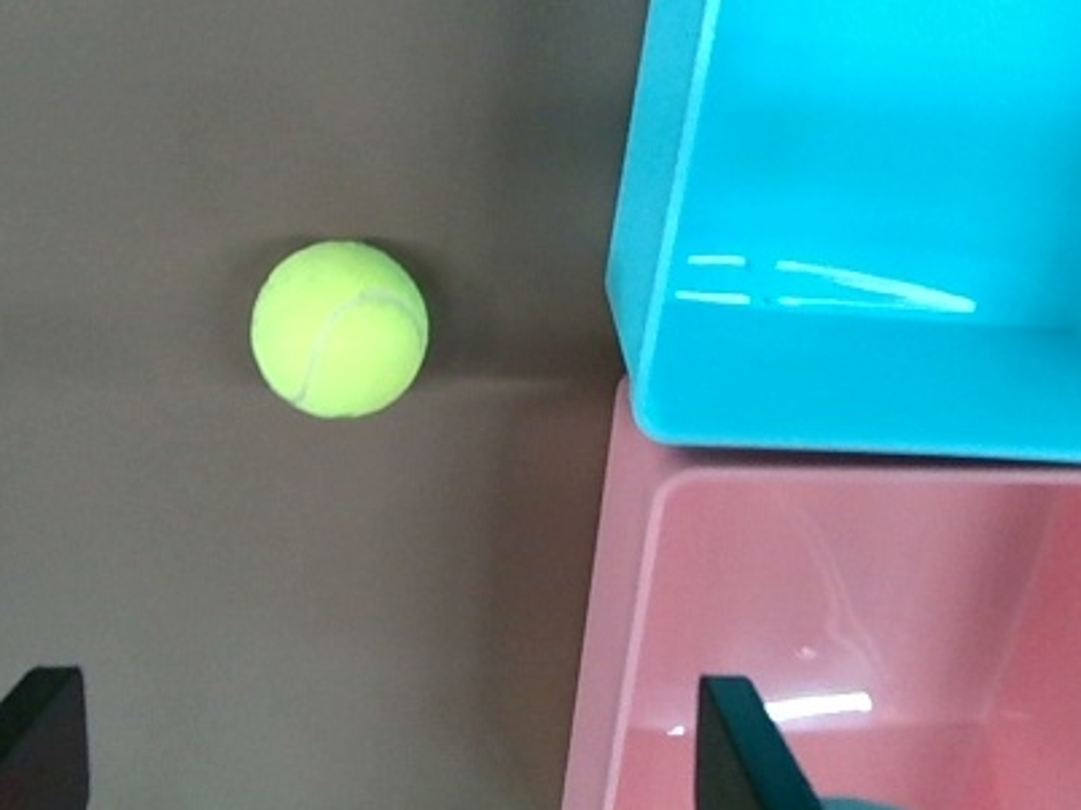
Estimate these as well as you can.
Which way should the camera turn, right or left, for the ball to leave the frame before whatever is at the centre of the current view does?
right
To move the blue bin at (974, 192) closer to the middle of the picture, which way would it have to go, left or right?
left
